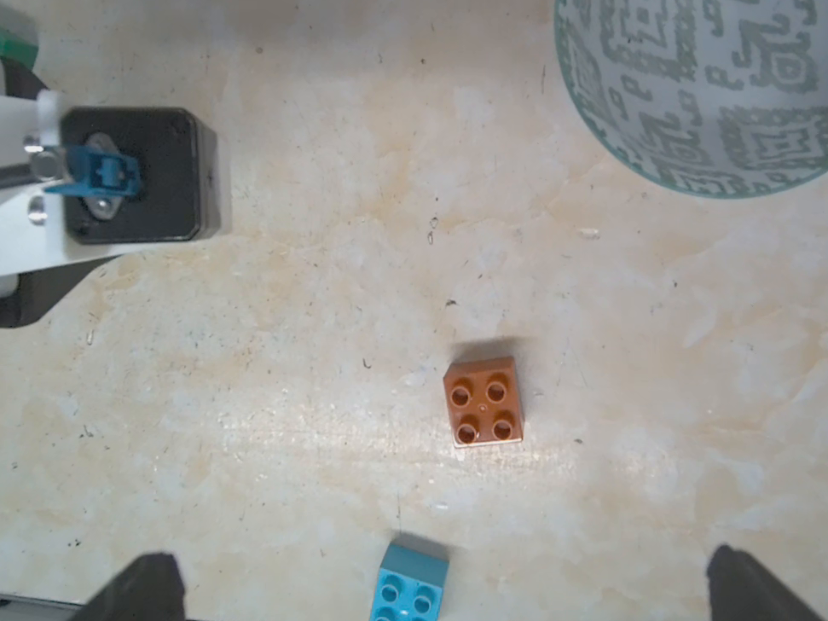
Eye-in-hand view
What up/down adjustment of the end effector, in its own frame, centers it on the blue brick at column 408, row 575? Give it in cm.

down: 16.4 centimetres

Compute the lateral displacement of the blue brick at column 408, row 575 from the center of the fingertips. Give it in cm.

left: 1.9 centimetres

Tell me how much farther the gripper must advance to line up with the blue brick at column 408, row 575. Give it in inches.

4.5 inches

